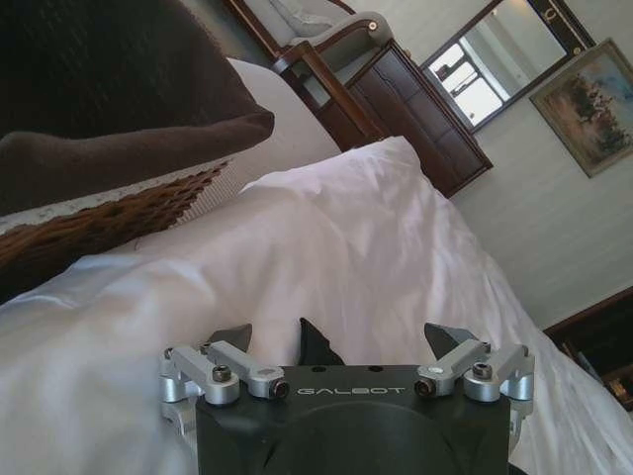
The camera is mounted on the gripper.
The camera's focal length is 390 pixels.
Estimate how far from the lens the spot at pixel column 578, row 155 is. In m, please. 2.968 meters.
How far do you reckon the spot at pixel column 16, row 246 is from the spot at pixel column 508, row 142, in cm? 342.1 centimeters.
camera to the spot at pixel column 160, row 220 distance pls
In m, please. 0.366 meters.
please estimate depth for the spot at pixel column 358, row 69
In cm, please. 283.3 centimeters.
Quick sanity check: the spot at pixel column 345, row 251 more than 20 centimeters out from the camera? Yep.
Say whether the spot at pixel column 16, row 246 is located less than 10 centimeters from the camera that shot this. Nope.
